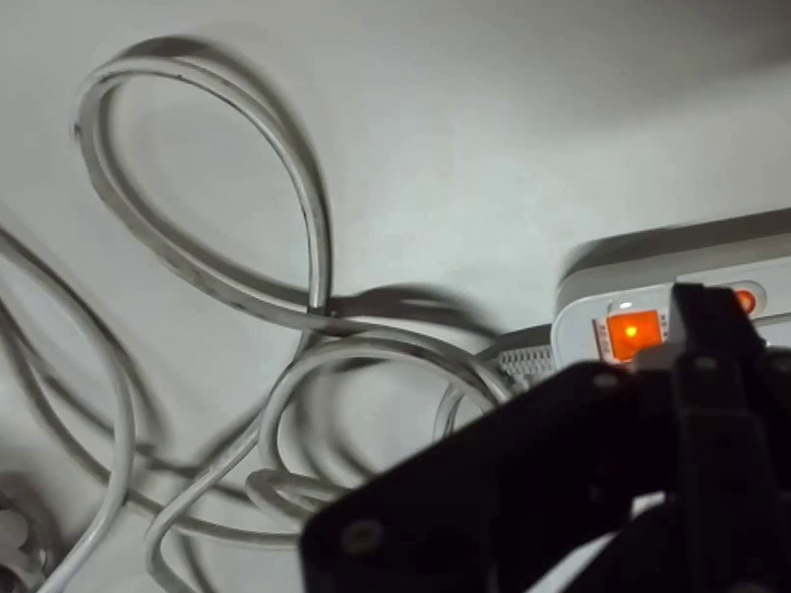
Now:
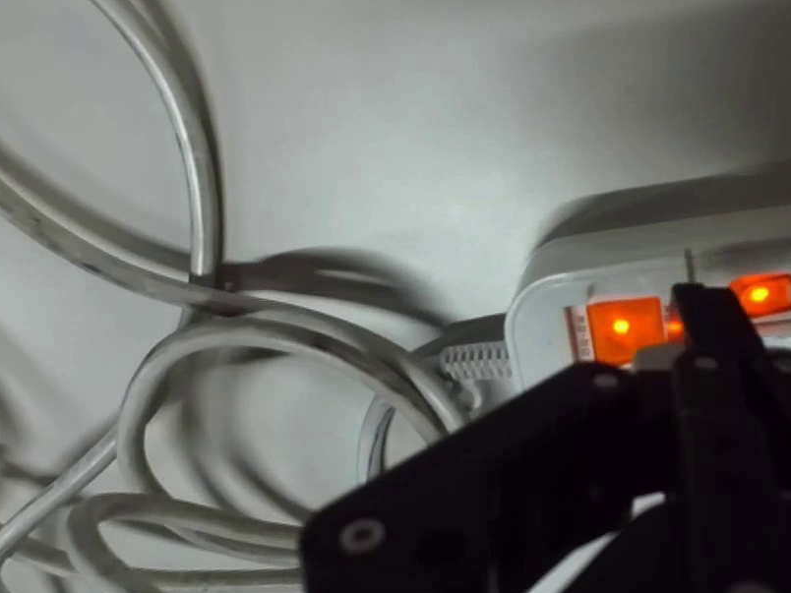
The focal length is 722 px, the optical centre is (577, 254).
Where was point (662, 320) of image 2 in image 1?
[659, 326]
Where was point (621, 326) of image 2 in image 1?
[631, 331]
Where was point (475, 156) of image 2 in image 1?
[519, 213]
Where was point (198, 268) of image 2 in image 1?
[314, 303]
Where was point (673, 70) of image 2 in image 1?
[658, 149]
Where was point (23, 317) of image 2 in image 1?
[174, 344]
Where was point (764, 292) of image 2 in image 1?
hidden
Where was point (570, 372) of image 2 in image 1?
on the gripper
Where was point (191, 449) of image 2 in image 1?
[301, 438]
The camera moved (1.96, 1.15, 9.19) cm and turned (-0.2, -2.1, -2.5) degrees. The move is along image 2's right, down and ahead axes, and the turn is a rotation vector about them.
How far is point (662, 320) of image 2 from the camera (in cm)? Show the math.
Same point in image 1: (659, 326)
Lens distortion: small
Without the rotation = (659, 326) rotated by (0.2, 2.1, 2.5) degrees = (683, 328)
Disparity in x = 683 - 662 = 21 px
Pixels from centre = 683 - 577 = 106 px
Depth = (focal length × move right - pixels from centre × move ahead) / disparity = (722 × 1.96 - 106 × 9.19) / 21 = (1415.12 - 974.14) / 21 = 440.98 / 21 = 21.0 cm
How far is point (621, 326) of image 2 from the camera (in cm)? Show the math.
Same point in image 1: (631, 331)
Lens distortion: small
Without the rotation = (631, 331) rotated by (0.2, 2.1, 2.5) degrees = (654, 332)
Disparity in x = 654 - 621 = 33 px
Pixels from centre = 654 - 577 = 77 px
Depth = (focal length × move right - pixels from centre × move ahead) / disparity = (722 × 1.96 - 77 × 9.19) / 33 = (1415.12 - 707.63) / 33 = 707.49 / 33 = 21.4 cm
